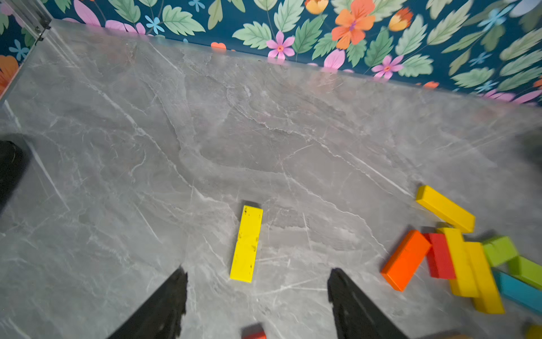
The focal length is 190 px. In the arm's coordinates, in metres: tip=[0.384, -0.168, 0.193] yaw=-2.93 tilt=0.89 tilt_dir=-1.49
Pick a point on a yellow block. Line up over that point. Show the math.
Yellow block: pixel (246, 244)
Spot straight below the gripper: (242, 267)
Gap right in the picture ≈ 0.004 m
Gap up in the picture ≈ 0.026 m
Picture right, in the arm's axes = (cos(yaw), sin(yaw)) = (cos(-2.93), sin(-2.93)) = (-0.978, -0.210)
Picture up, in the arm's axes = (-sin(yaw), cos(yaw)) = (0.210, -0.978)
Move = gap right × picture right + gap up × picture up = 0.004 × (-0.978, -0.210) + 0.026 × (0.210, -0.978) = (0.002, -0.026) m
New position = tip + move = (0.384, -0.168) + (0.002, -0.026) = (0.386, -0.194) m
Distance to move = √(0.002² + (-0.026)²) = 0.026 m
Lined up to begin with (within 0.02 m)? 0.026 ≥ 0.02, so no
